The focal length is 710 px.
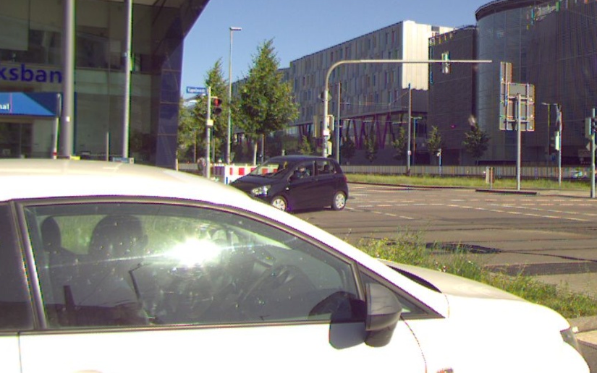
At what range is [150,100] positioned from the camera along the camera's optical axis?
3428 cm

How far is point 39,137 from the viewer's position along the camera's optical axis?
37.3 m

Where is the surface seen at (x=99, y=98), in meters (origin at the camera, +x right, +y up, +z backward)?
(-10.18, 4.46, -38.61)

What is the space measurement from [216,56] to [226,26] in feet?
16.2

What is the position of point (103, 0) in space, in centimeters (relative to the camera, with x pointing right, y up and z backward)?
(-891, 835, -3419)

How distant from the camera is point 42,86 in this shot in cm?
3088

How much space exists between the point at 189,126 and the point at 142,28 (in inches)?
836

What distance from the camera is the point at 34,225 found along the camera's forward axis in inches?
90.8

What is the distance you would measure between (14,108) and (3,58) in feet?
10.3

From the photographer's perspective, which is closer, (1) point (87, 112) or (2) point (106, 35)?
(2) point (106, 35)

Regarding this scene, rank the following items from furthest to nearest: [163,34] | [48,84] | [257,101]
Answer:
1. [257,101]
2. [48,84]
3. [163,34]

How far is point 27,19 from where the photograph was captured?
33.1 meters

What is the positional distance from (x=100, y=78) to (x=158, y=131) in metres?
4.27

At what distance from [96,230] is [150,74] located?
32592 mm

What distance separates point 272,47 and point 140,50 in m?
7.00

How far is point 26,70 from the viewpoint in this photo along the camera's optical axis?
32821mm

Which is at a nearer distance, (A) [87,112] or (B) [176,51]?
(B) [176,51]

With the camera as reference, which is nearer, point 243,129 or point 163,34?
point 163,34

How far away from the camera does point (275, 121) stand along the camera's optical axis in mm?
36386

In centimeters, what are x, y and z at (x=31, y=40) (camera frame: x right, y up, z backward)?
(-1295, 696, -3686)

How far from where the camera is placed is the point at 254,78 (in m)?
36.1

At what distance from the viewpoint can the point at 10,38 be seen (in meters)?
32.8

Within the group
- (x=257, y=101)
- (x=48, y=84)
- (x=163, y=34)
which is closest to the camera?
(x=163, y=34)
